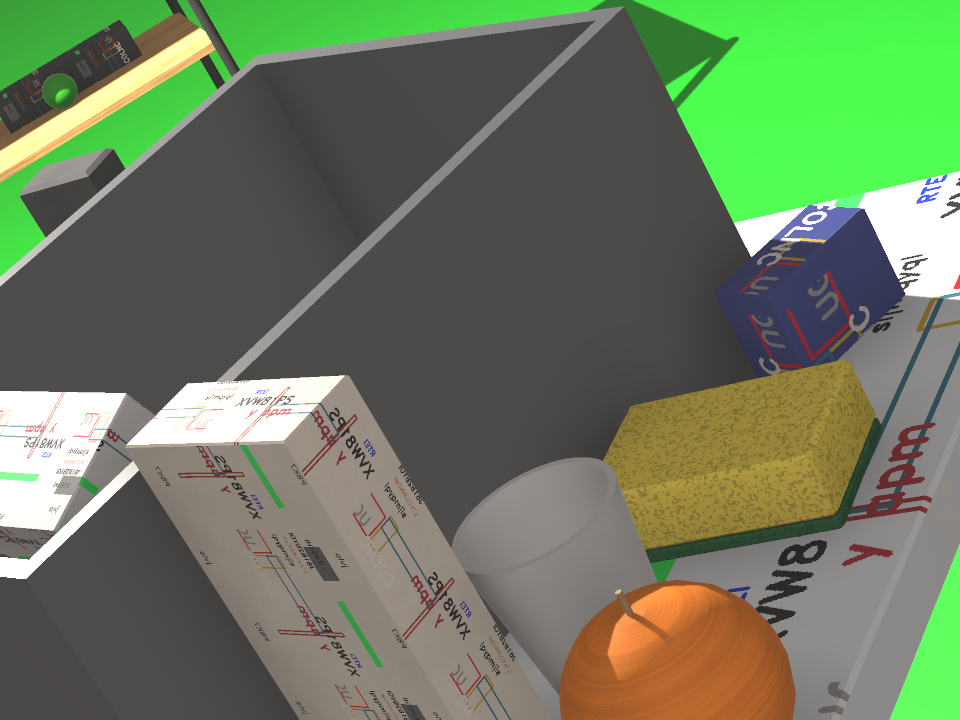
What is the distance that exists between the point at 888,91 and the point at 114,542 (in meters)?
2.418

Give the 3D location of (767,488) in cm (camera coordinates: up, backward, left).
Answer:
(-5.1, -107.0, -11.3)

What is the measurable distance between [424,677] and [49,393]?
0.202 meters

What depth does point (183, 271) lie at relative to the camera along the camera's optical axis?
1.319m

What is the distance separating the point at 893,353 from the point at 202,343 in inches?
13.87

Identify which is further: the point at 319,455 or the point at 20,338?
the point at 20,338

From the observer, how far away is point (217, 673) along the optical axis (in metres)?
1.023

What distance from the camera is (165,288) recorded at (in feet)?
4.305

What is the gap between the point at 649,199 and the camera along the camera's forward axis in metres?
1.179

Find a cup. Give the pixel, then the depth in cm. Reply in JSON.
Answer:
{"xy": [565, 573], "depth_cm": 98.2}

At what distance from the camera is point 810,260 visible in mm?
1169

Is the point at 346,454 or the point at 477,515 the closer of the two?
the point at 346,454

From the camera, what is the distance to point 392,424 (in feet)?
3.547

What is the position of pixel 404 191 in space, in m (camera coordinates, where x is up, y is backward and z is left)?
(0.083, -1.339, 0.037)

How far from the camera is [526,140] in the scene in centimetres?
113.0

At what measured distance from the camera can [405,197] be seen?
134.2cm

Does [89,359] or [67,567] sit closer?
[67,567]

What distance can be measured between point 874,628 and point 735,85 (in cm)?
257.8

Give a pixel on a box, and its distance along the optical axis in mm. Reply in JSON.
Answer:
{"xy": [810, 291], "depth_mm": 1171}
